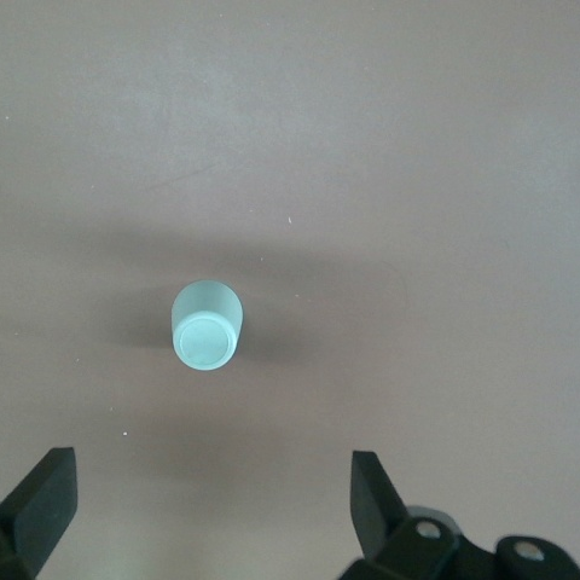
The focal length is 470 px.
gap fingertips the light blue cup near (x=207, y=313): 25.3 cm
